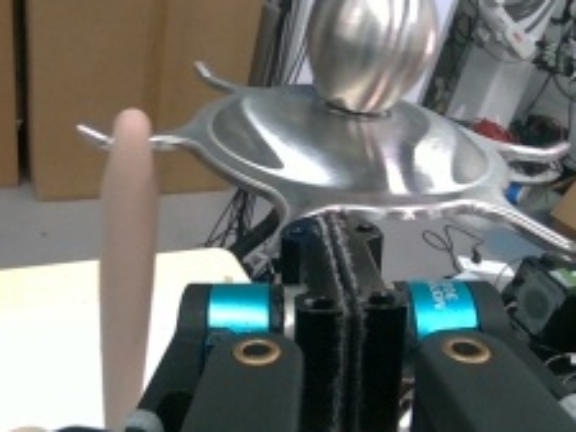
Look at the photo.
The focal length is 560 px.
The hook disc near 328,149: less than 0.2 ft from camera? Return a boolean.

false

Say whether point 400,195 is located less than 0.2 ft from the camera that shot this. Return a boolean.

false

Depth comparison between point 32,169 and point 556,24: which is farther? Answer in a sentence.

Point 556,24 is farther.

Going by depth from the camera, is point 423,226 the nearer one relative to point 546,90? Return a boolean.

true

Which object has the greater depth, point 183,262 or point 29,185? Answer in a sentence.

Point 29,185 is more distant.

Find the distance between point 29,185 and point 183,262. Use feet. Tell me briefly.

Straight line: 4.8 ft.

